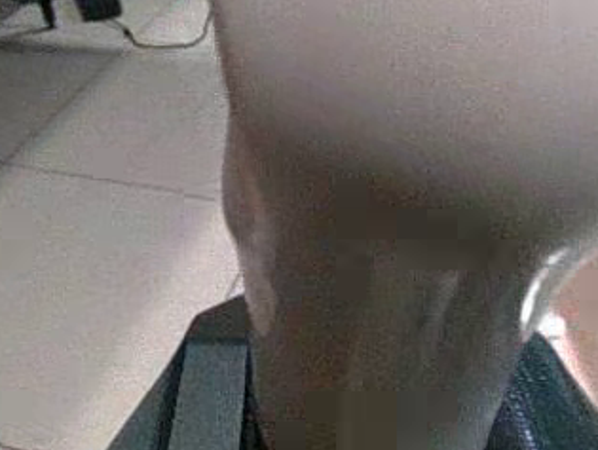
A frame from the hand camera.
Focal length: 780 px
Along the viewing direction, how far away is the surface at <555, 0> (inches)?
Somewhere near 2.3in.
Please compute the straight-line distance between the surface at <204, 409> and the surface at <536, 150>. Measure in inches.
Around 1.4in.
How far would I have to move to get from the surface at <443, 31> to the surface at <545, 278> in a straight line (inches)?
~0.8in
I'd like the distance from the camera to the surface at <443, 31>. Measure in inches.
The depth is 2.2in.
